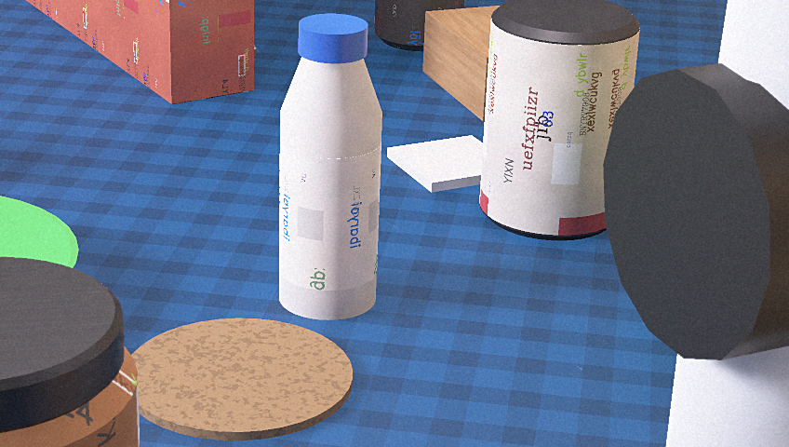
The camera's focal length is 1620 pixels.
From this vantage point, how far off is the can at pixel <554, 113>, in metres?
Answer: Looks like 0.788 meters.
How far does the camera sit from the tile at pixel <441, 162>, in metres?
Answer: Estimated at 0.896 meters.
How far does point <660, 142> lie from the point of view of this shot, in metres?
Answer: That's 0.425 meters.
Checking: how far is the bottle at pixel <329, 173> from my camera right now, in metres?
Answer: That's 0.703 meters.
